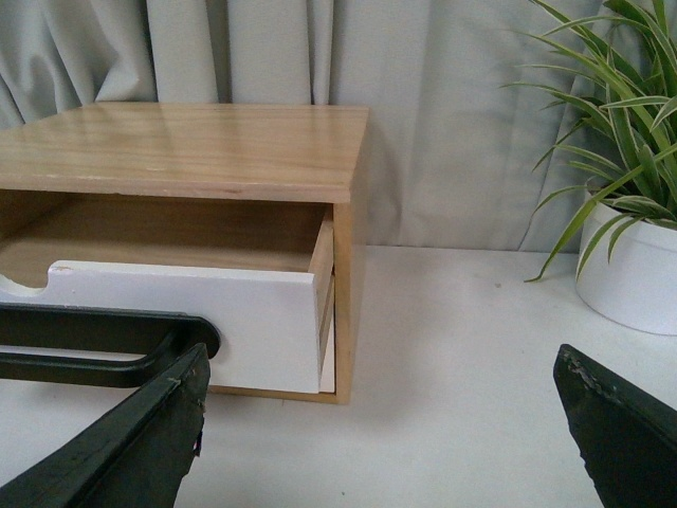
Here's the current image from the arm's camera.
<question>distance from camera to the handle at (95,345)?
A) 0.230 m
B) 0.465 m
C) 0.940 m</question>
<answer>A</answer>
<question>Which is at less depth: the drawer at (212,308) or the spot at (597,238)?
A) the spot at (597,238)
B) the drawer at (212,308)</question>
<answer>B</answer>
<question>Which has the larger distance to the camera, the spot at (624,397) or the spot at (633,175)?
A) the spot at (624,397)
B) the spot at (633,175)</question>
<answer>B</answer>
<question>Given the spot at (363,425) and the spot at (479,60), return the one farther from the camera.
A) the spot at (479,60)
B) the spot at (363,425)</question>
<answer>A</answer>
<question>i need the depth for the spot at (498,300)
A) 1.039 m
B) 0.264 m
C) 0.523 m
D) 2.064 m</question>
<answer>C</answer>
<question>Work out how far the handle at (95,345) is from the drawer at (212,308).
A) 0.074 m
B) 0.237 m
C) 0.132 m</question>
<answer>A</answer>
